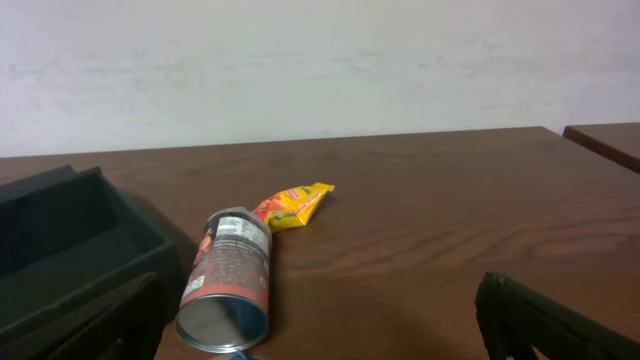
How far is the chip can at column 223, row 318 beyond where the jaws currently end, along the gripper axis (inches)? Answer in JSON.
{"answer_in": 3.8}

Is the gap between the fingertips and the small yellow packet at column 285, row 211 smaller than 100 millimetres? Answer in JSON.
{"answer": false}

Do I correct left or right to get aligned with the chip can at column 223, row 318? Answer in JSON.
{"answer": "left"}

